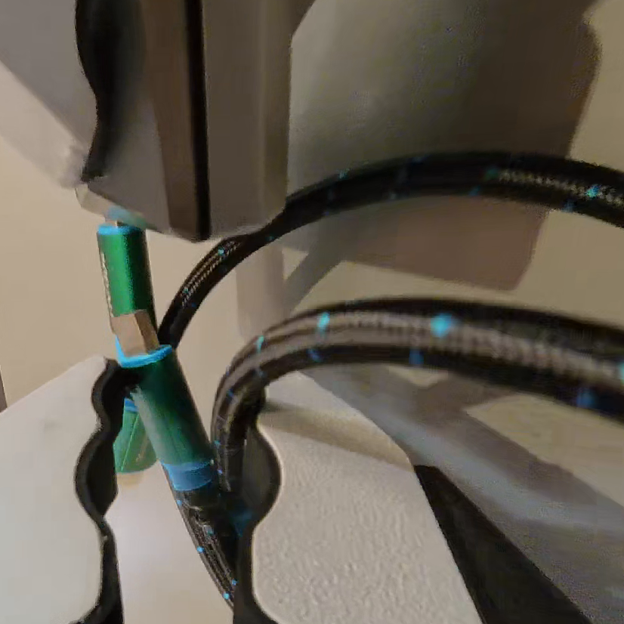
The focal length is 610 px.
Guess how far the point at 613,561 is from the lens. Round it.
11cm or so.
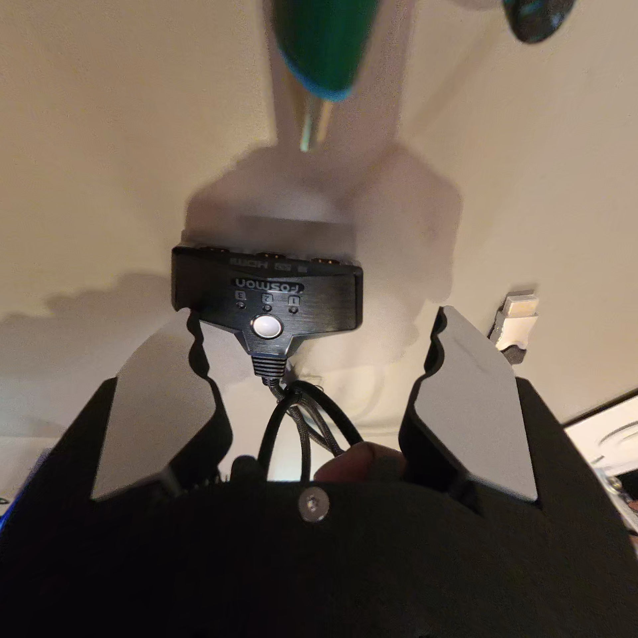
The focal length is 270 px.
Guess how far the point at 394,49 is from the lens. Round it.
9cm or so.
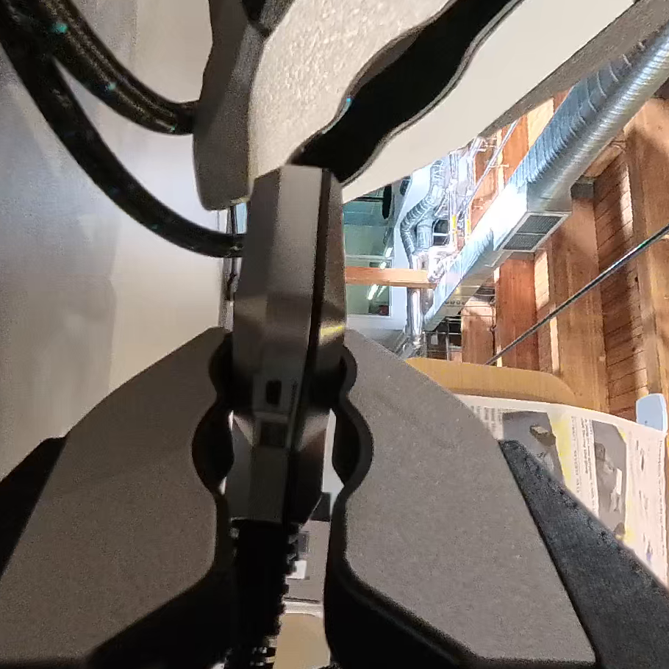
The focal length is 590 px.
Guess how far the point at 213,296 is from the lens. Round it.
42cm or so.
